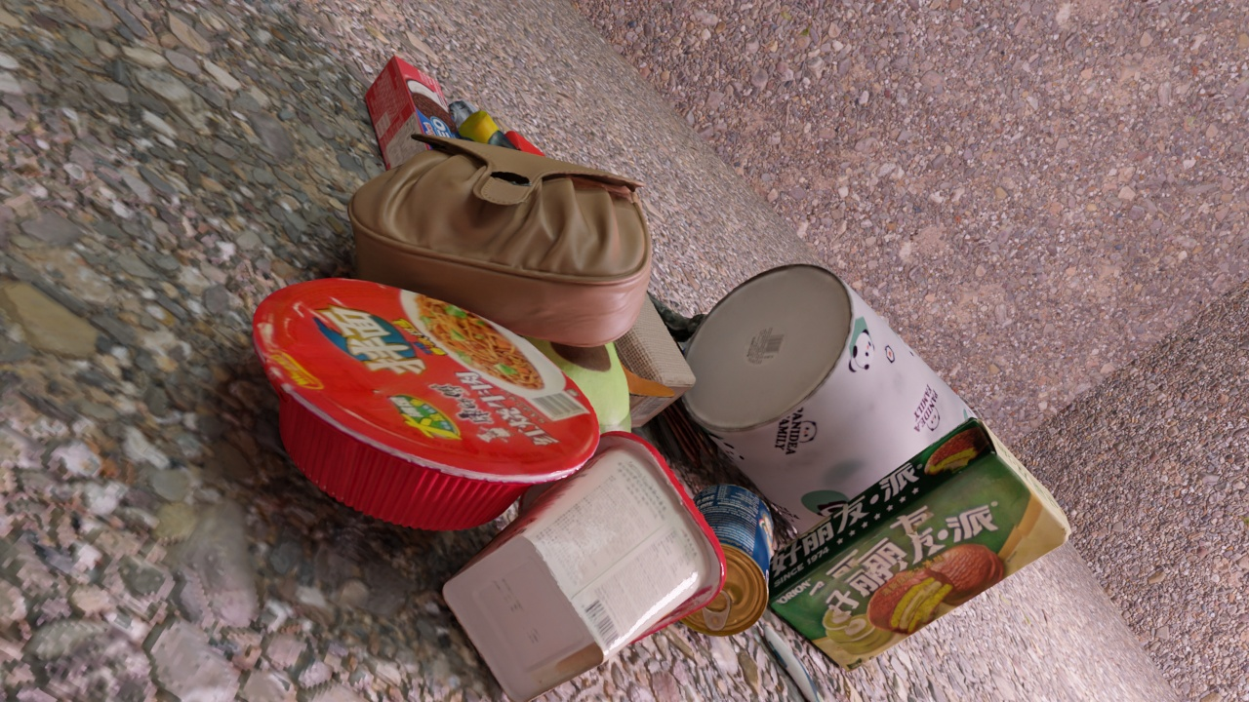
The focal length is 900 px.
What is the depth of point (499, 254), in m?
0.567
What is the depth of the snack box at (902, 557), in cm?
78.3
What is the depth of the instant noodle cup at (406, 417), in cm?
49.1
